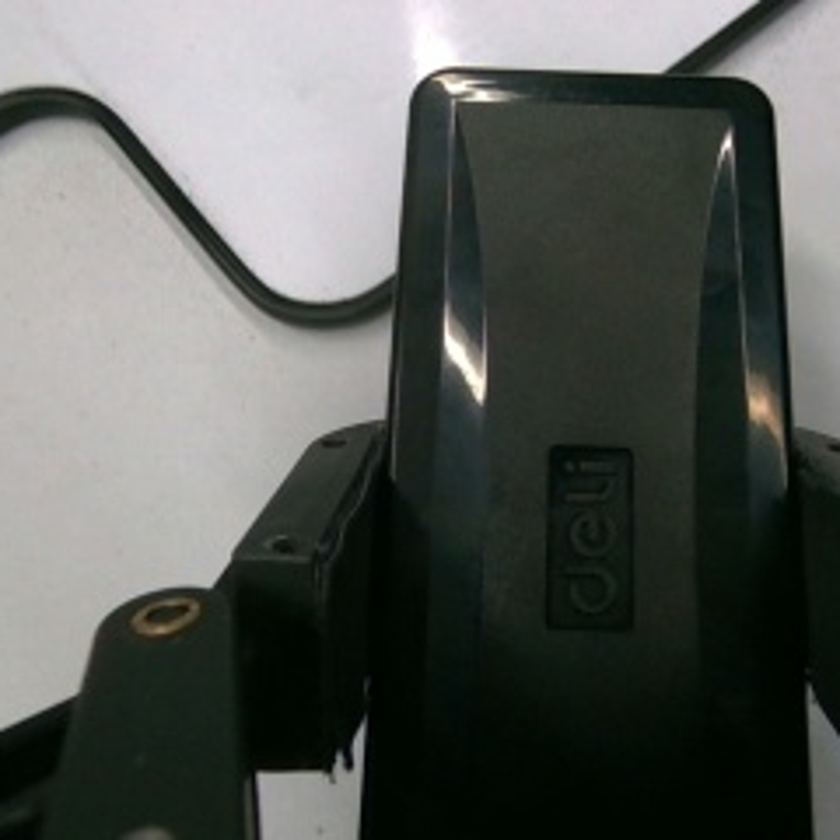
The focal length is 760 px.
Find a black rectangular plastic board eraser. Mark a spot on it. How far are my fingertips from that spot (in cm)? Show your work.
Where the fingertips would meet: at (559, 463), depth ~ 11.2 cm
Black rectangular plastic board eraser: at (589, 645), depth ~ 7.5 cm
Forward = object depth - fingertip depth = 7.5 - 11.2 = -3.7 cm
Right of the fingertips ~ 0.0 cm
Down from the fingertips ~ 1.6 cm
Straight-line distance = sqrt(forward**2 + right**2 + down**2) = sqrt((-3.7)**2 + 0.0**2 + 1.6**2) = 4.0 cm
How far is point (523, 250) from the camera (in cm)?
8.1
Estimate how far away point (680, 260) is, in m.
0.081
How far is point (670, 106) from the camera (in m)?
0.084
